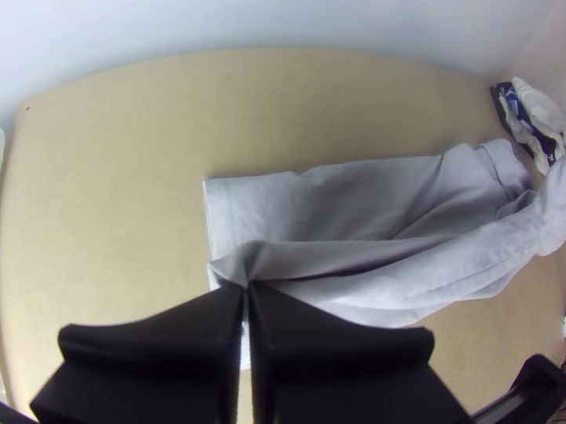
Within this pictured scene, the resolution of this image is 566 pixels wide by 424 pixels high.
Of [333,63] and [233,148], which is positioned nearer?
[233,148]

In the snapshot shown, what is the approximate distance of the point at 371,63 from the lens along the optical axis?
0.40 metres

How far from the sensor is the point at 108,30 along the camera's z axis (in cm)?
29.9

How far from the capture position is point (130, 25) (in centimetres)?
31.1

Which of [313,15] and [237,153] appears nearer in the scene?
[237,153]

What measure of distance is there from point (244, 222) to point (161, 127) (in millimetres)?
138

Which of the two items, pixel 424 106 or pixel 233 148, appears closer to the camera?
pixel 233 148

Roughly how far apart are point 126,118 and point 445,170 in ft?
1.25

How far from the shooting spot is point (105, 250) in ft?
0.64

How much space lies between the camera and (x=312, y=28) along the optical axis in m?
0.44

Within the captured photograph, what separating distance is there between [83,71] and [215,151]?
355 millimetres

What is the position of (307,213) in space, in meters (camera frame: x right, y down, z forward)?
(0.022, 0.001, 0.240)

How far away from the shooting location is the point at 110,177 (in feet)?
0.72

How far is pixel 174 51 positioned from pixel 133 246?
0.38 m

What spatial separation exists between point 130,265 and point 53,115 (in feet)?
0.76

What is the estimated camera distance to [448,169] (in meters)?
0.29

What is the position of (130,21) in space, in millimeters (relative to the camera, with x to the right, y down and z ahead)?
(-232, -314, 305)

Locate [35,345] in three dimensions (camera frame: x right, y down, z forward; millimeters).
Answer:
(-213, 120, 141)

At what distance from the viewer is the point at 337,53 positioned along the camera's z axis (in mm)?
385

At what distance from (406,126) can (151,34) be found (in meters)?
0.43

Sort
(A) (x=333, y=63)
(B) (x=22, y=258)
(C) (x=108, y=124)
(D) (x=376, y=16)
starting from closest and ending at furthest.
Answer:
(B) (x=22, y=258), (C) (x=108, y=124), (A) (x=333, y=63), (D) (x=376, y=16)

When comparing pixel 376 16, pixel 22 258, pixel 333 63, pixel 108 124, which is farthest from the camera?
pixel 376 16

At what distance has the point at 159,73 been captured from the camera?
11.35 inches
